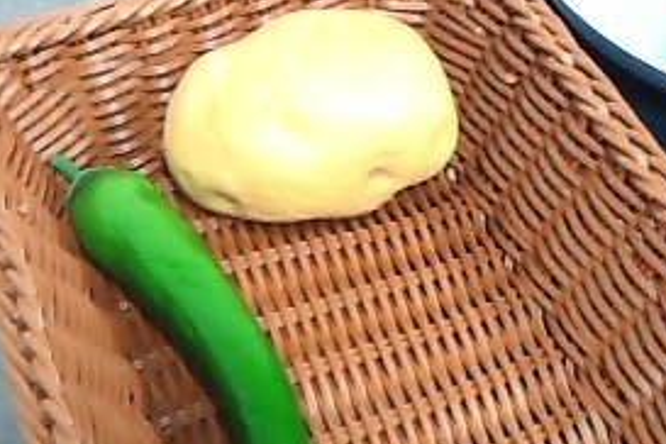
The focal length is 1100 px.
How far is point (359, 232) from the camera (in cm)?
37.1
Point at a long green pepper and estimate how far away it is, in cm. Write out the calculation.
Pixel: (184, 301)
Edge pixels: (171, 339), (238, 289)
Size in the image = √((238 − 171)² + (339 − 289)²) = 84 px
Actual size ≈ 2.5 cm
Distance = focal length × actual size ÷ size in the image = 1100 × 2.5 ÷ 84 = 32.7 cm
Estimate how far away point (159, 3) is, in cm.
36.4
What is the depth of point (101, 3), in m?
0.366
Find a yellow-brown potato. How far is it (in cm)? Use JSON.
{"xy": [311, 115], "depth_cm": 32.9}
